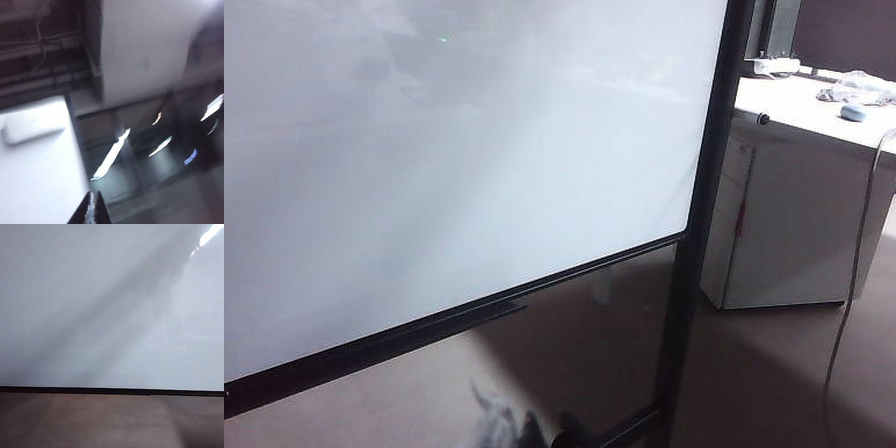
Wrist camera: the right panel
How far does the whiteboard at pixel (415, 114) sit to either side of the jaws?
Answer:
4.7 in to the left.
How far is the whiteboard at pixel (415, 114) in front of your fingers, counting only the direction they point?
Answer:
14.3 in.
